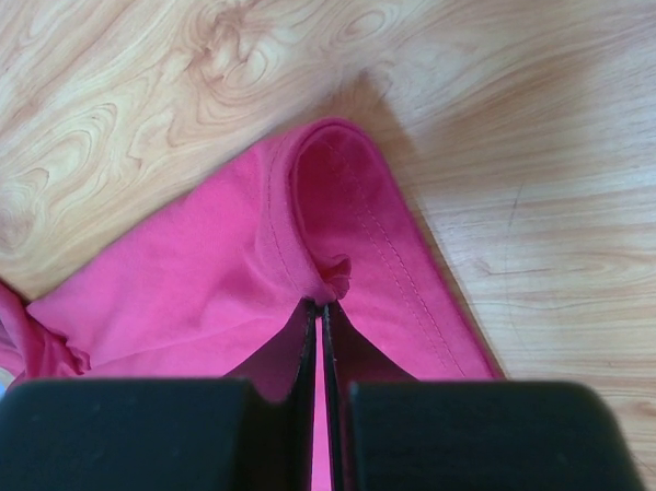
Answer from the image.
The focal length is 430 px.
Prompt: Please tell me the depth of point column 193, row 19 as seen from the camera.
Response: about 151 mm

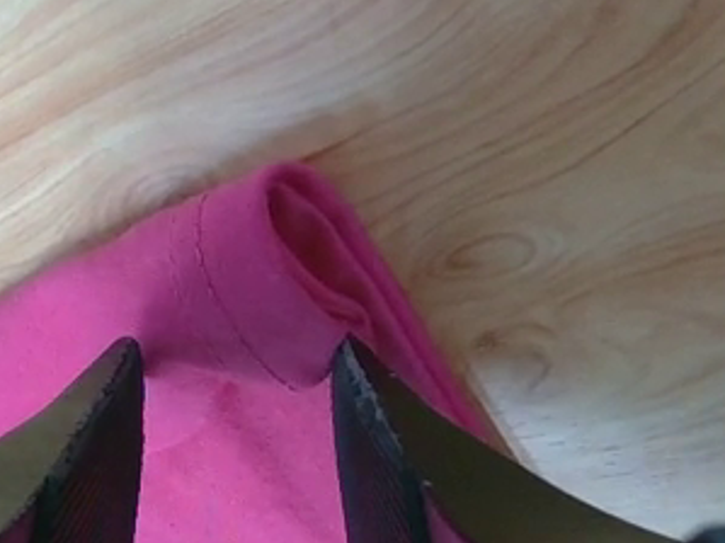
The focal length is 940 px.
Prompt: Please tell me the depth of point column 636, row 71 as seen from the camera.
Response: about 118 mm

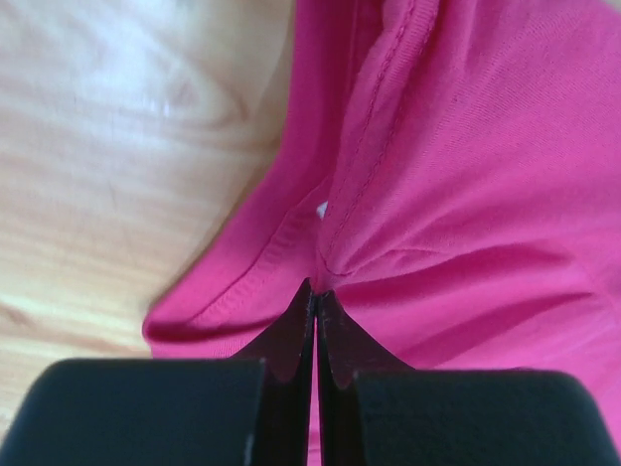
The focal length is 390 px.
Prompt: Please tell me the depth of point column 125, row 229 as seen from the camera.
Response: about 140 mm

